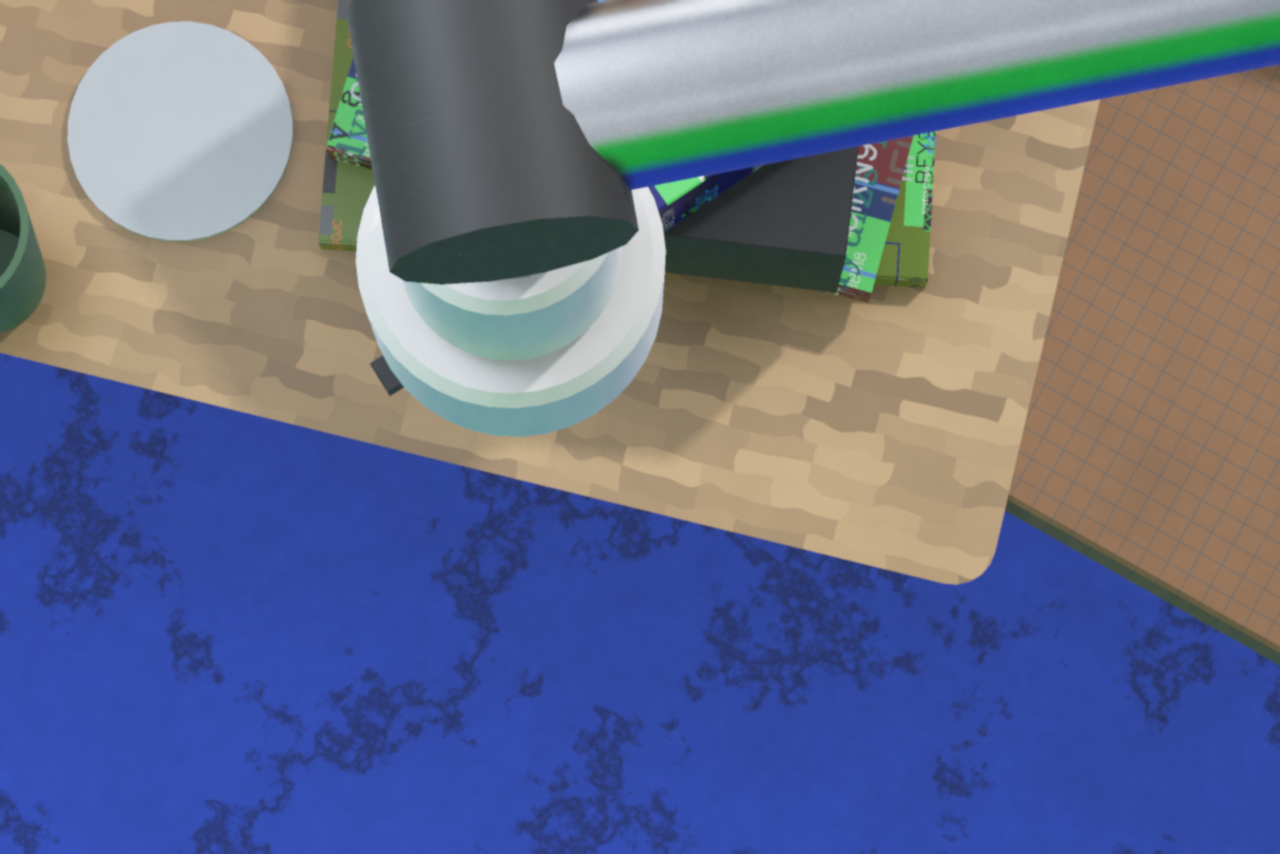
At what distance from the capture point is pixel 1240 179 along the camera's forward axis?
4.480ft

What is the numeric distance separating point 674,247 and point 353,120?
15.0 centimetres

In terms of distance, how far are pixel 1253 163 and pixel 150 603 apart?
923 mm

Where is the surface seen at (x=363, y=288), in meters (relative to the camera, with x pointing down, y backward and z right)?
(-0.036, -0.879, -0.072)

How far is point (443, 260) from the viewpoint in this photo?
73.7cm

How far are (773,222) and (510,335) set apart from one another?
437 millimetres

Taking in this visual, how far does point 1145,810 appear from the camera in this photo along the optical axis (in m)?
2.052

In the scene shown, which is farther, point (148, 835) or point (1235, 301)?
point (148, 835)

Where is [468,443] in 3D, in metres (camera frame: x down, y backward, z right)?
(0.007, -1.348, -0.069)

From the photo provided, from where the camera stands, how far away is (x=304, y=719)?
206.3 centimetres

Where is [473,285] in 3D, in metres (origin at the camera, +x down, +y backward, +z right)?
(-0.034, -0.811, -0.040)

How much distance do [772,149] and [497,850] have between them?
1361mm

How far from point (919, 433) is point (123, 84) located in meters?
0.352

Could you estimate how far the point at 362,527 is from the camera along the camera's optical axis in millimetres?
2082

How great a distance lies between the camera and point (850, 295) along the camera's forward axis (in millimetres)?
1338

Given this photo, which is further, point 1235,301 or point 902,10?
point 1235,301

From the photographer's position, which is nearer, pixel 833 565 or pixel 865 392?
pixel 865 392

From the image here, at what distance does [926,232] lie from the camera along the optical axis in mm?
1348

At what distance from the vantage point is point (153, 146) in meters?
1.365

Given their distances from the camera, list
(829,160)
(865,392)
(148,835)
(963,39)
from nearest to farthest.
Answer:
(963,39) < (829,160) < (865,392) < (148,835)

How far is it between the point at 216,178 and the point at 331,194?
0.162 feet

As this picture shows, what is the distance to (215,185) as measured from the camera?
1362 millimetres

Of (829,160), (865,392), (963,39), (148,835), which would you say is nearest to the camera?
(963,39)
